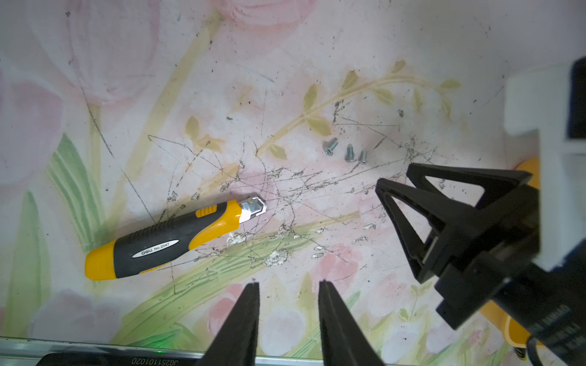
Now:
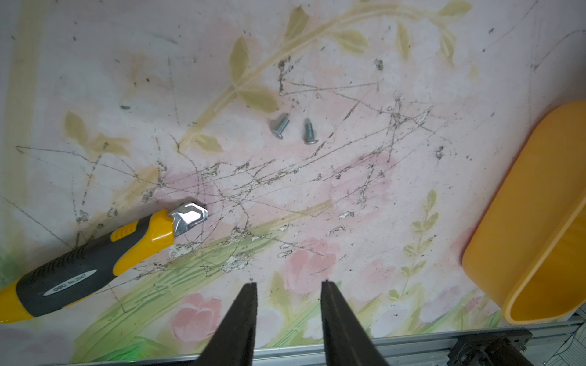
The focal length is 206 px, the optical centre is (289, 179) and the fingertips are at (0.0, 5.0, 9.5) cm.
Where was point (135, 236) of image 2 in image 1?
[214, 216]
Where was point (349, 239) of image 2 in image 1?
[370, 249]
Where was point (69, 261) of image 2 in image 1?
[160, 229]
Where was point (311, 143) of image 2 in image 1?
[351, 161]
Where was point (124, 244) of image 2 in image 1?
[204, 221]
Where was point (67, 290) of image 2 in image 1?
[151, 255]
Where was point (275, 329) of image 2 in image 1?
[297, 335]
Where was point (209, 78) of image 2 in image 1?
[289, 107]
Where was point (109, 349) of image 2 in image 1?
[148, 333]
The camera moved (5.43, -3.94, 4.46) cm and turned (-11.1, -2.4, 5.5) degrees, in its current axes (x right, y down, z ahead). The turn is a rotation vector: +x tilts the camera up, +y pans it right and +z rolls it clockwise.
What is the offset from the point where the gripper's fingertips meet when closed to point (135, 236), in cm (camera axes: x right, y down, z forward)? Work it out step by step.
Match in image 1: (214, 216)
Lens distortion: small
Without the rotation = (214, 216) rotated by (11.1, 2.4, -5.5) degrees = (227, 182)
Shift in x = 227 - 135 = 92 px
Pixels from centre = 227 - 289 = -62 px
Depth = (focal length * move right - pixels from centre * move ahead) / shift = (206 * 5.43 - (-62) * 4.46) / 92 = (1118.58 - (-276.52)) / 92 = 1395.1 / 92 = 15.2 cm
Right of the camera ≈ -11.4 cm
Down from the camera ≈ 4.0 cm
Offset = (right, down, depth) - fingertips = (-11.4, 4.0, 15.2) - (0.0, 5.0, 9.5) = (-11.4, -1.0, 5.7) cm
Between the fingers? no
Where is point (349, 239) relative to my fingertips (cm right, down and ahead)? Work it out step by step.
Match in image 1: (370, 249)
Lens distortion: small
Without the rotation = (370, 249) rotated by (11.1, 2.4, -5.5) degrees = (381, 199)
Shift in y = 199 - 239 = -40 px
Pixels from centre = 199 - 179 = 20 px
Depth = (focal length * move down - pixels from centre * move ahead) / shift = (206 * (-3.94) - 20 * 4.46) / (-40) = (-811.64 - 89.2) / (-40) = -900.84 / (-40) = 22.5 cm
Right of the camera ≈ 6.5 cm
Down from the camera ≈ 6.2 cm
Offset = (right, down, depth) - fingertips = (6.5, 6.2, 22.5) - (0.0, 5.0, 9.5) = (6.5, 1.2, 13.0) cm
Between the fingers? no
